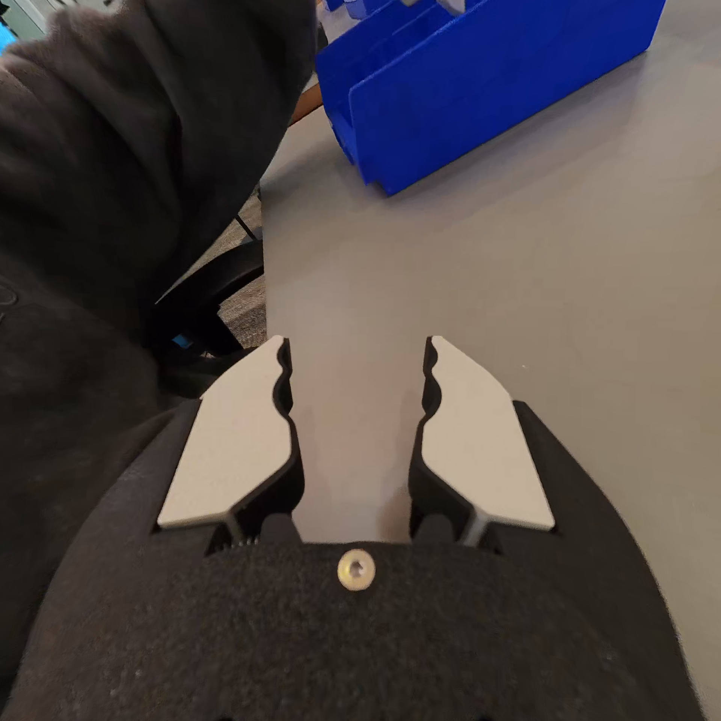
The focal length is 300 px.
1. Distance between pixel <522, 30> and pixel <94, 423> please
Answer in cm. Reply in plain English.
It's about 47.5 centimeters.
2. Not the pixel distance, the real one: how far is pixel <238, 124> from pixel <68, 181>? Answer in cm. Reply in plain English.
Roughly 17.2 centimeters in a straight line.
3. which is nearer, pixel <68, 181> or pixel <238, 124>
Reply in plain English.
Pixel <68, 181>, I think.
